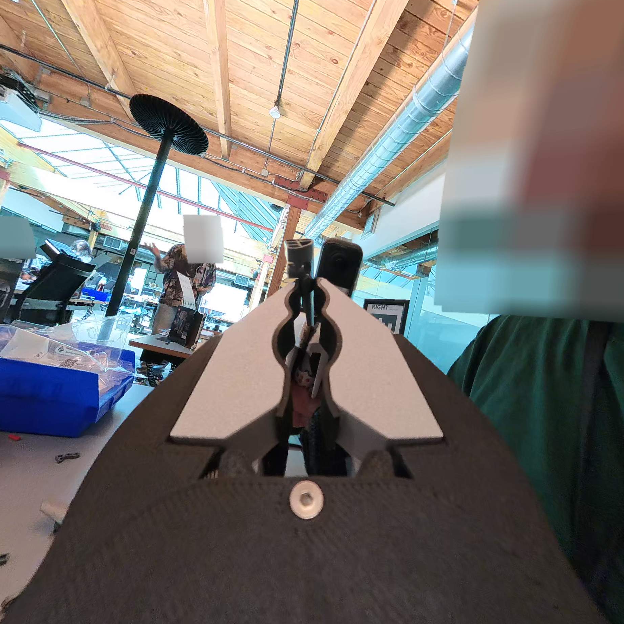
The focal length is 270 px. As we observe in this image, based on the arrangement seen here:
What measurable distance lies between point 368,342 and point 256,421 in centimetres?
4.4

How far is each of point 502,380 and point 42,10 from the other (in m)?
4.953

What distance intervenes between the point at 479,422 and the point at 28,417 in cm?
55.4

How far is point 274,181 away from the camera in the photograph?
4249 mm

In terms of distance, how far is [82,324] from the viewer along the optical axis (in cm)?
55.2

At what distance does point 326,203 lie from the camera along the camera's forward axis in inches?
146.63

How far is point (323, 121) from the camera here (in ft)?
10.697

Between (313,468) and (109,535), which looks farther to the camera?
(313,468)

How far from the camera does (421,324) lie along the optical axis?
3745mm

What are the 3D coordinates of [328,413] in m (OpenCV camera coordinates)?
(0.004, 0.026, 0.071)

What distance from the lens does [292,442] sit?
57.9 cm

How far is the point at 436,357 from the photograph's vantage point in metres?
3.488

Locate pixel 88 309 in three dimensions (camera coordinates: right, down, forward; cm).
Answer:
(-266.9, -3.4, 322.7)

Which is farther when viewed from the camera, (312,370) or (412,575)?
(312,370)

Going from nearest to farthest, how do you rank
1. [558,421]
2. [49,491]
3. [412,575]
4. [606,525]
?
[412,575] → [606,525] → [558,421] → [49,491]

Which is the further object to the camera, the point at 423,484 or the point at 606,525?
the point at 606,525

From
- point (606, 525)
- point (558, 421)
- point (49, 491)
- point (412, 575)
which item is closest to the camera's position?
point (412, 575)

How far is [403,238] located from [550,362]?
3.415 meters

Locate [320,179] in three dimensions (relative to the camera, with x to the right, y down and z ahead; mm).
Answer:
(128, -2141, 4381)

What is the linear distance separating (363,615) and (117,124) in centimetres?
529.8

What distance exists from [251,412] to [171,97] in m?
4.787

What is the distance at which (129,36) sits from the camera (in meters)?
2.779

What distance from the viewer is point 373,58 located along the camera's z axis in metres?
2.146
